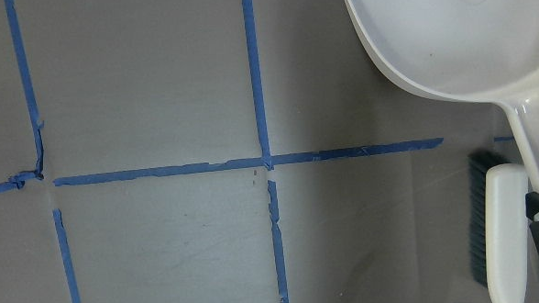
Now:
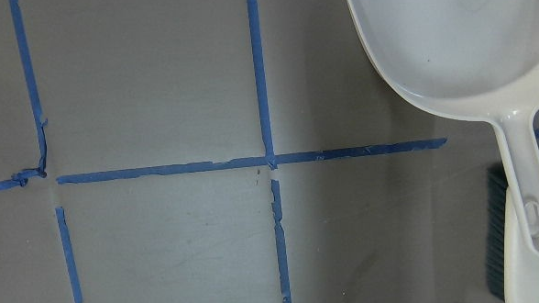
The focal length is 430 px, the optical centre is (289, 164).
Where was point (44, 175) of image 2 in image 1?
[41, 178]
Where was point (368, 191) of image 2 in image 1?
[365, 191]
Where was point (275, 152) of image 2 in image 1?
[271, 153]
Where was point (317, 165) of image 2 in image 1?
[314, 166]
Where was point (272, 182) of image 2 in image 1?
[269, 183]
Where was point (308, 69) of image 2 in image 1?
[304, 69]
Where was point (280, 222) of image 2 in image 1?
[277, 223]
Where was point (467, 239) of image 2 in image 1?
[464, 238]
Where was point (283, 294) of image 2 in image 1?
[281, 295]
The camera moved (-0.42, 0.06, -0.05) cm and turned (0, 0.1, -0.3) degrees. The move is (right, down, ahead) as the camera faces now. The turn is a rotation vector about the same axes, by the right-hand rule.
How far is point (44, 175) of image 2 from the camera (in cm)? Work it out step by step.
Match in image 1: (41, 178)
Lens distortion: small
Without the rotation = (41, 178) rotated by (0, -0.1, 0.3) degrees = (40, 177)
Parallax in x = 40 − 44 = -4 px, too small to triangulate
Depth ≈ 46.8 cm
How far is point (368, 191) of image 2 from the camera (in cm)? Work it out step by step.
Match in image 1: (365, 191)
Lens distortion: small
Without the rotation = (365, 191) rotated by (0, -0.1, 0.3) degrees = (364, 191)
Parallax in x = 364 − 368 = -4 px, too small to triangulate
Depth ≈ 46.3 cm
